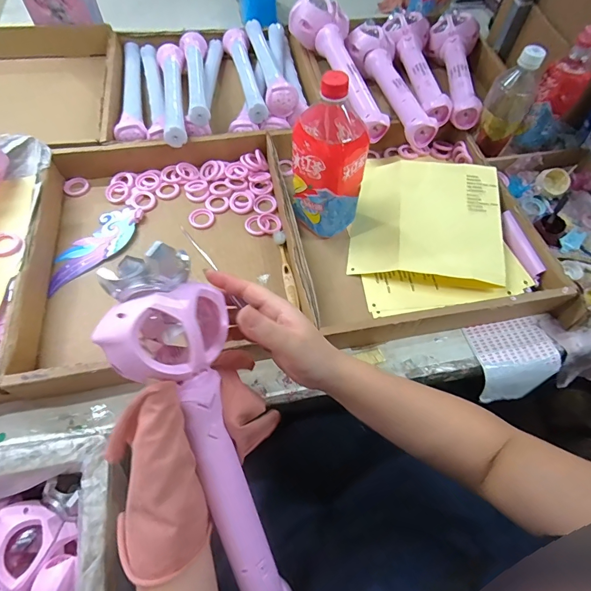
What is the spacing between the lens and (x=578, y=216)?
1.983 feet

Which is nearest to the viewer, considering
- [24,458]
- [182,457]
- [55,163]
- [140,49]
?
[182,457]

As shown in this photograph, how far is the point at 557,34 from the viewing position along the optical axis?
0.609 metres

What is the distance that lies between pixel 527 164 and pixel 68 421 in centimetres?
76.2

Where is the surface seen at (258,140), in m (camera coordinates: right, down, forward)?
(-0.061, -0.257, 0.615)

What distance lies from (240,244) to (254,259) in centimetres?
3.7

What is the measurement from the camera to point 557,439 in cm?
84.6

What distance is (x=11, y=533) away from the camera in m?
0.368

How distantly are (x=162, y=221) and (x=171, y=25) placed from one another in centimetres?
65.0

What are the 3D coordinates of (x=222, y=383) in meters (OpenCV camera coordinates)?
(-0.063, 0.077, 0.323)

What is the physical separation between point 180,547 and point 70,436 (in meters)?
0.197

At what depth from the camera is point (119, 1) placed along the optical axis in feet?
3.037

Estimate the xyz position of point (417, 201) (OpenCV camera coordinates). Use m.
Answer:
(0.180, -0.139, 0.551)

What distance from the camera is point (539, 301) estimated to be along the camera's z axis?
0.481 meters

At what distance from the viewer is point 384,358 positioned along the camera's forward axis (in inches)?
18.73

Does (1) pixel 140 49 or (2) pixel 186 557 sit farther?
(1) pixel 140 49

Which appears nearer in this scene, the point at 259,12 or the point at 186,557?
the point at 186,557

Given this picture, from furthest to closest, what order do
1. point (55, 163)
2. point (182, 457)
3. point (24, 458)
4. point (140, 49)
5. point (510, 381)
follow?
point (140, 49) > point (55, 163) > point (510, 381) > point (24, 458) > point (182, 457)

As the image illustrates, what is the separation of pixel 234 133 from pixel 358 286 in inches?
13.16

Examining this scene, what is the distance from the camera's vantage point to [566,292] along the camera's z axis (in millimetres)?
470

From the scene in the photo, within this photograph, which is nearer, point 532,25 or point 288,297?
point 288,297

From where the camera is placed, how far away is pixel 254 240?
1.837ft

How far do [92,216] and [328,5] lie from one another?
56.5 cm
